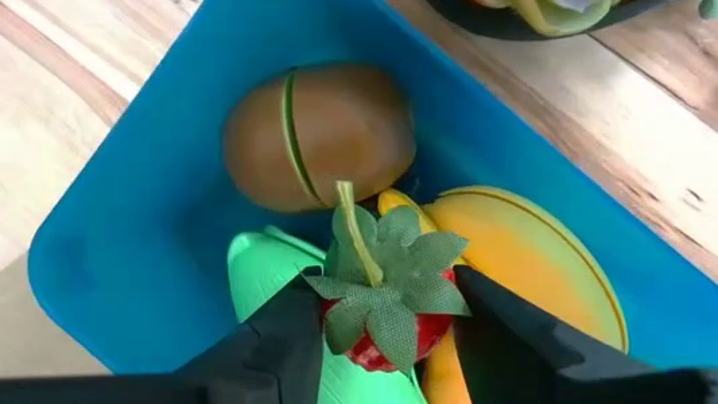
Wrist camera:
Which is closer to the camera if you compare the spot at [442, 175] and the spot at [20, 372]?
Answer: The spot at [442, 175]
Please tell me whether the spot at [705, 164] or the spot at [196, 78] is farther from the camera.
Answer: The spot at [705, 164]
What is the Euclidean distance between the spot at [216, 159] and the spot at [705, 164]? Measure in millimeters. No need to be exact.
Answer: Approx. 184 millimetres
